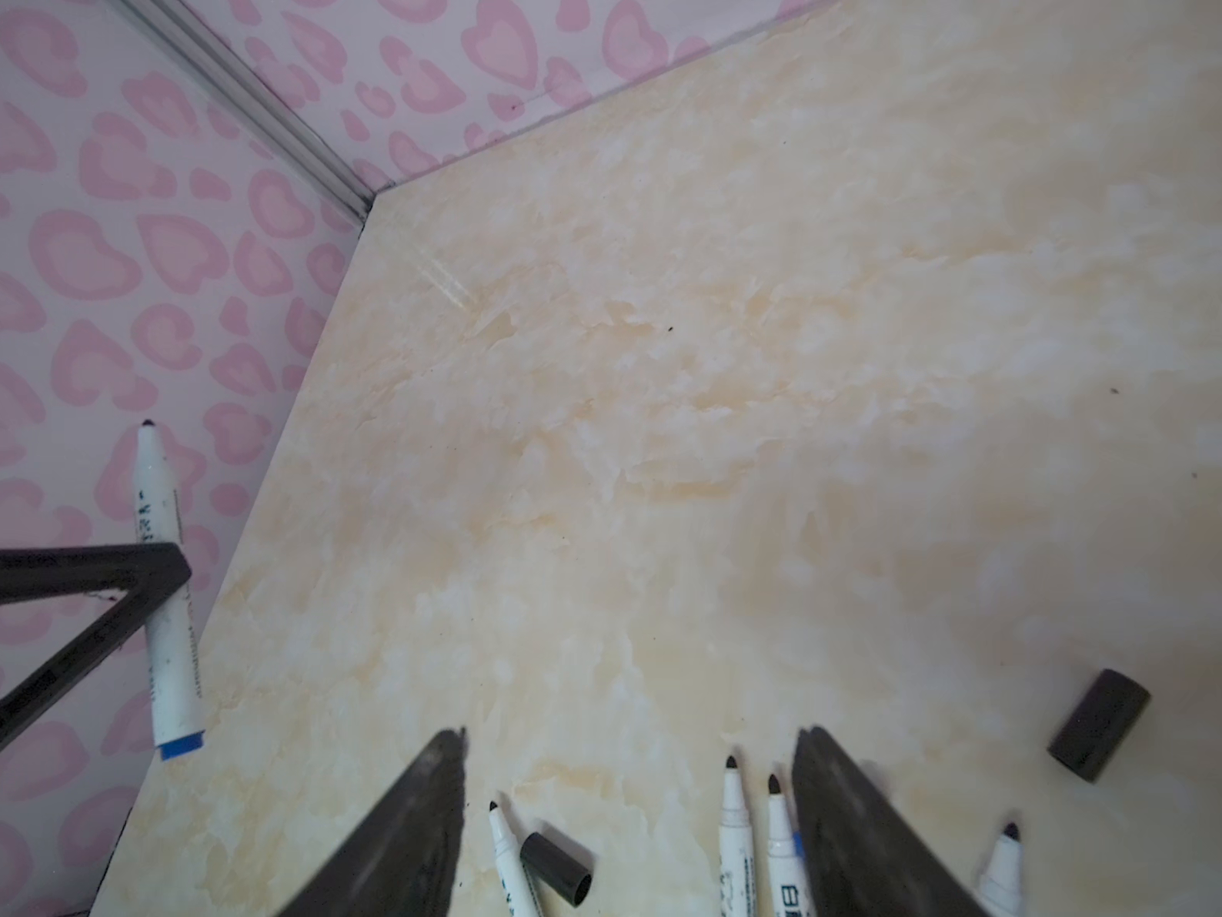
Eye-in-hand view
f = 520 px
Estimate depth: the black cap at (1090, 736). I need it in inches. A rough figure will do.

The black cap at (1090, 736) sits about 7 inches away.

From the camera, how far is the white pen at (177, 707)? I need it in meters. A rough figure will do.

Estimated at 0.19 meters.

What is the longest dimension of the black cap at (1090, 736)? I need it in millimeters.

Estimated 35 millimeters.

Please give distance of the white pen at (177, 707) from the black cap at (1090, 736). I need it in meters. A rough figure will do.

Approximately 0.32 meters.

